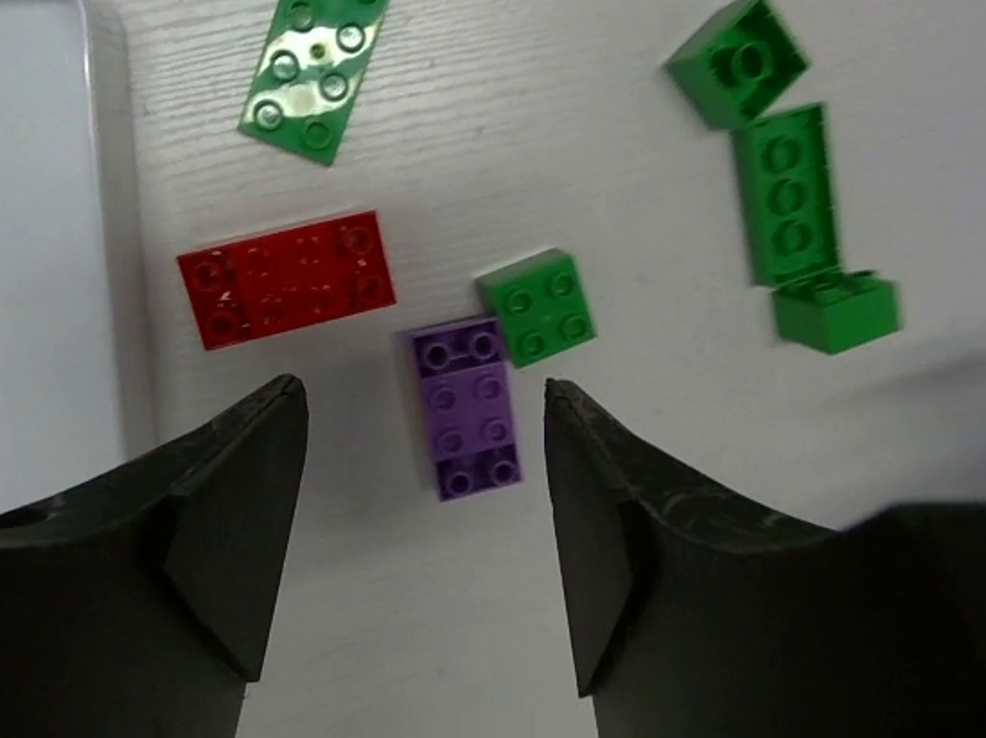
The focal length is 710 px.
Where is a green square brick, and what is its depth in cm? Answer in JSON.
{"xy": [742, 58], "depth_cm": 24.1}
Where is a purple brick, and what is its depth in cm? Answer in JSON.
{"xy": [467, 343], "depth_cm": 23.9}
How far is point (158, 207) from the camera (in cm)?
22.9
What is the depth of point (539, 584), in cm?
29.1
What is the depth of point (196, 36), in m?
0.220
